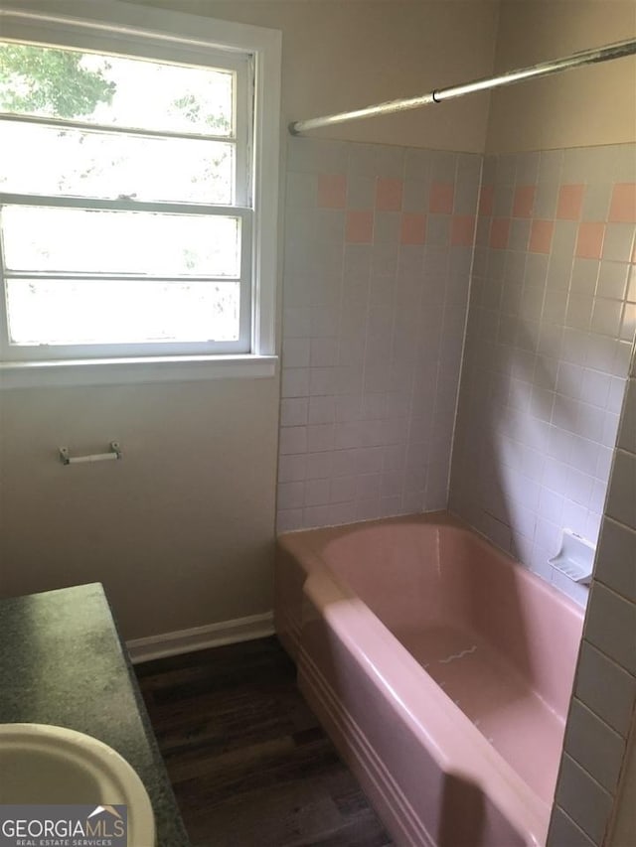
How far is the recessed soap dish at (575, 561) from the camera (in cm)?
216.2
